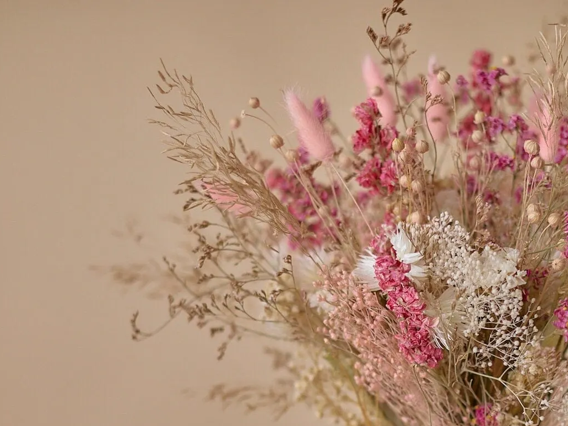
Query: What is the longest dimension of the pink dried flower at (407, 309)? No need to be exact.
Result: Around 92 millimetres, longest side.
